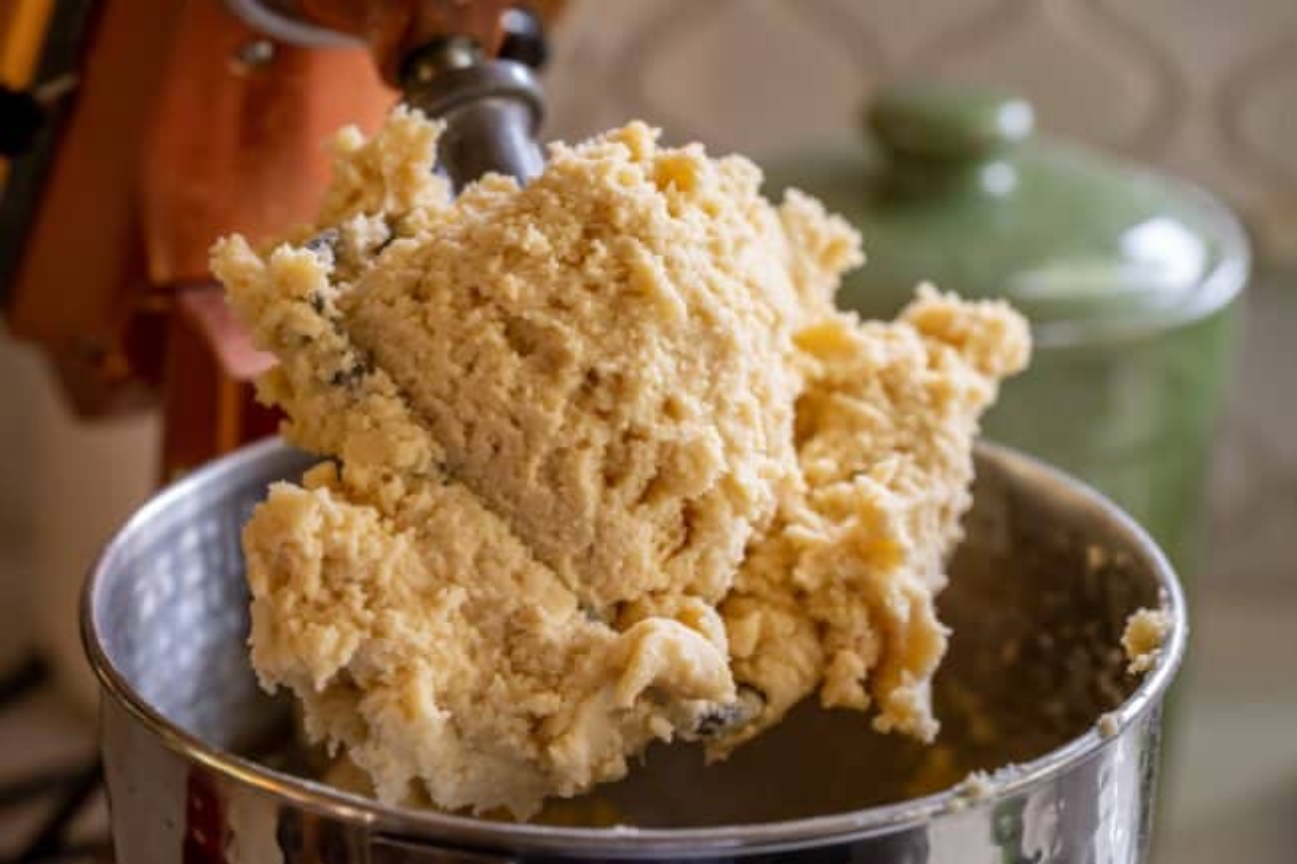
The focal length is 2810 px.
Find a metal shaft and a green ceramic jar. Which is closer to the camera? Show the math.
Metal shaft: at (477, 110), depth ≈ 63.8 cm
Green ceramic jar: at (1058, 268), depth ≈ 87.2 cm
Comparison: 63.8 < 87.2
Answer: metal shaft
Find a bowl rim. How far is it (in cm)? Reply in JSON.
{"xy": [639, 837], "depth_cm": 52.4}
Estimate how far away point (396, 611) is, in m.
0.563
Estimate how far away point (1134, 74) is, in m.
1.119
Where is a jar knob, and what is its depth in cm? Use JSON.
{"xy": [946, 120], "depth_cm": 89.3}
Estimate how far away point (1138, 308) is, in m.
0.871
